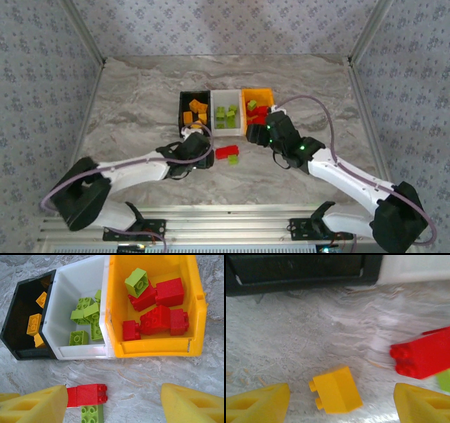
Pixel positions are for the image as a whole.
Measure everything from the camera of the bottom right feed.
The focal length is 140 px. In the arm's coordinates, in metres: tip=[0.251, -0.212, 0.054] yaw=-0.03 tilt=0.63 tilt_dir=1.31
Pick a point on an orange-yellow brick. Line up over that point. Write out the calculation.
Orange-yellow brick: at (336, 389)
Going straight down, the gripper lands at: (339, 388)
Error right in the image ≈ -0.003 m
Error up in the image ≈ -0.001 m
Image right, in the arm's axes = (cos(yaw), sin(yaw)) = (cos(-0.03), sin(-0.03)) = (1.000, -0.030)
Image up, in the arm's axes = (-sin(yaw), cos(yaw)) = (0.030, 1.000)
Move = error right × image right + error up × image up = -0.003 × (1.000, -0.030) + (-0.001) × (0.030, 1.000) = (-0.003, -0.001) m
New position = tip + move = (0.251, -0.212) + (-0.003, -0.001) = (0.248, -0.213) m
Distance to move = √((-0.003)² + (-0.001)²) = 0.003 m
Lined up already (within 0.02 m)? 0.003 < 0.02, so yes
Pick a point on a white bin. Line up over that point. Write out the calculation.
White bin: at (415, 267)
Going straight down, the gripper lands at: (339, 388)
Error right in the image ≈ 0.062 m
Error up in the image ≈ 0.097 m
Image right, in the arm's axes = (cos(yaw), sin(yaw)) = (cos(-0.03), sin(-0.03)) = (1.000, -0.030)
Image up, in the arm's axes = (-sin(yaw), cos(yaw)) = (0.030, 1.000)
Move = error right × image right + error up × image up = 0.062 × (1.000, -0.030) + 0.097 × (0.030, 1.000) = (0.065, 0.095) m
New position = tip + move = (0.251, -0.212) + (0.065, 0.095) = (0.316, -0.117) m
Distance to move = √(0.065² + 0.095²) = 0.115 m
Lined up already (within 0.02 m)? 0.115 ≥ 0.02, so no
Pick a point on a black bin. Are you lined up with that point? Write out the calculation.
Black bin: at (296, 269)
Going straight down, the gripper lands at: (339, 388)
Error right in the image ≈ -0.034 m
Error up in the image ≈ 0.086 m
Image right, in the arm's axes = (cos(yaw), sin(yaw)) = (cos(-0.03), sin(-0.03)) = (1.000, -0.030)
Image up, in the arm's axes = (-sin(yaw), cos(yaw)) = (0.030, 1.000)
Move = error right × image right + error up × image up = -0.034 × (1.000, -0.030) + 0.086 × (0.030, 1.000) = (-0.031, 0.087) m
New position = tip + move = (0.251, -0.212) + (-0.031, 0.087) = (0.220, -0.125) m
Distance to move = √((-0.031)² + 0.087²) = 0.092 m
Lined up (within 0.02 m)? 0.092 ≥ 0.02, so no
